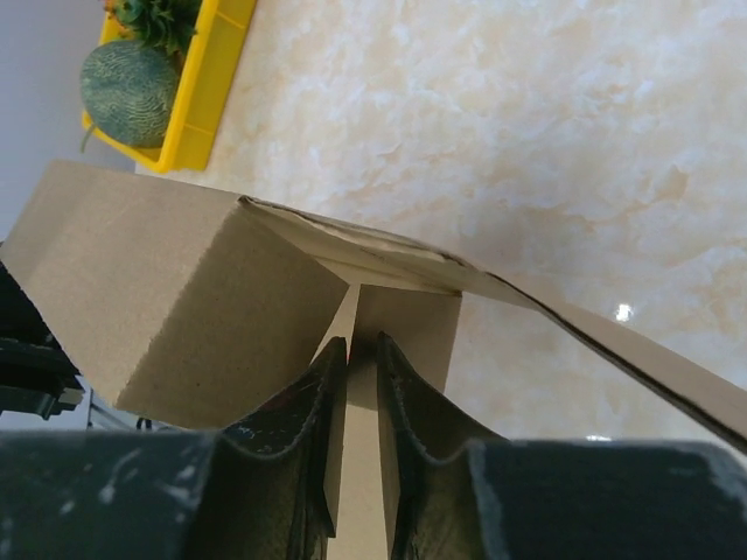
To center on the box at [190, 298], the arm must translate left.
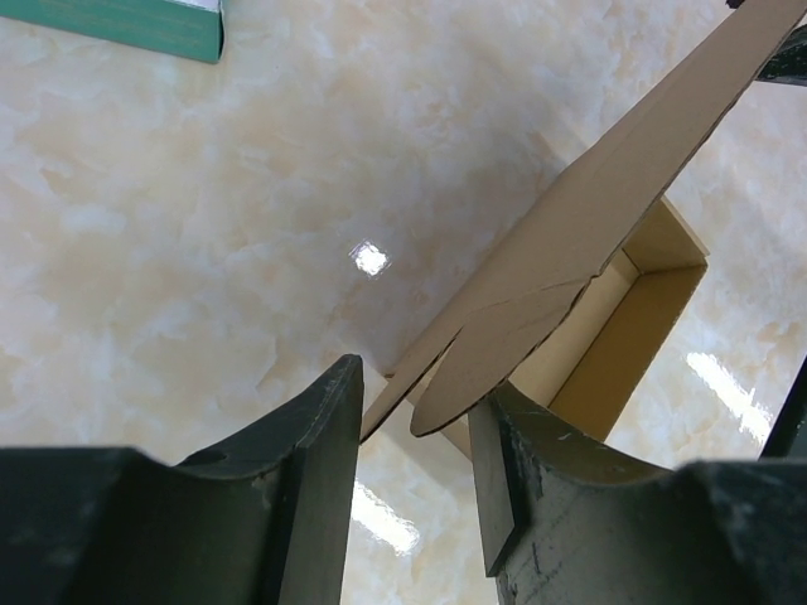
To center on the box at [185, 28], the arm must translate left.
